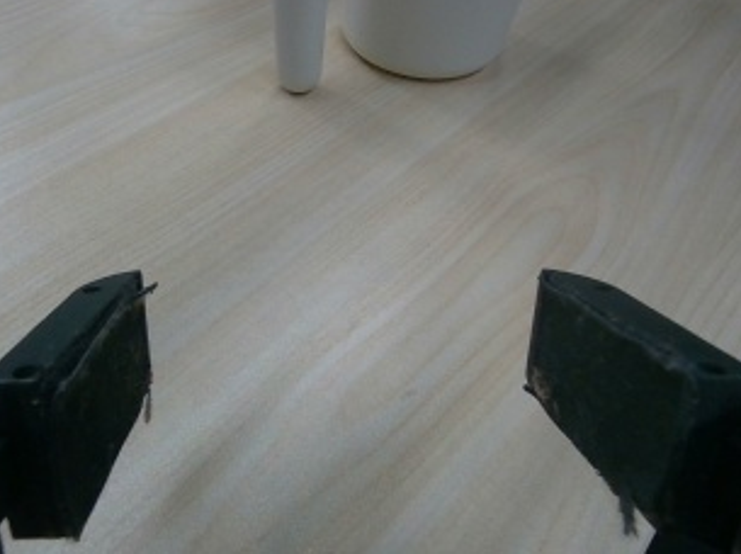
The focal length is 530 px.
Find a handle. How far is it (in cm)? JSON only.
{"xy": [300, 25], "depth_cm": 18.1}
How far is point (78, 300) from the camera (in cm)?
8.4
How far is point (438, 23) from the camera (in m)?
0.192
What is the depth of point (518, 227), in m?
0.170
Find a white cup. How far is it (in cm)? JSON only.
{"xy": [428, 18], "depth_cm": 19.1}
